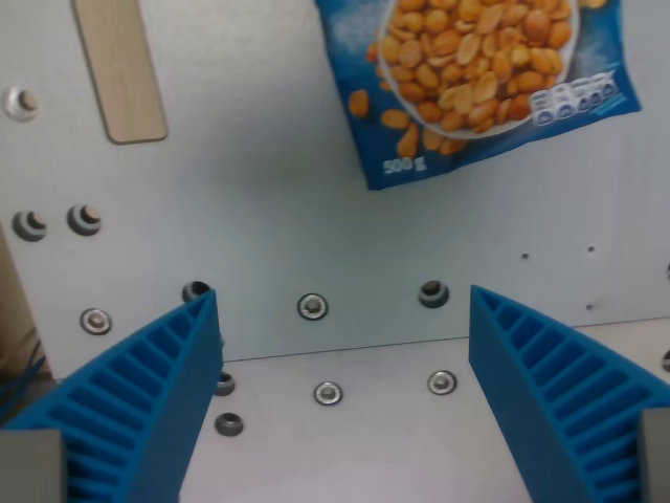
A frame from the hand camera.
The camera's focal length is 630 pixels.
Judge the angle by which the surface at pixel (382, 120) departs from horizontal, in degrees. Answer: 11
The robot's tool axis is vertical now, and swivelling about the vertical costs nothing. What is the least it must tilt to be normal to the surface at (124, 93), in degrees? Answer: 2
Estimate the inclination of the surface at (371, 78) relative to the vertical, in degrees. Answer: 71
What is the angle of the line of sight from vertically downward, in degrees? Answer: 22
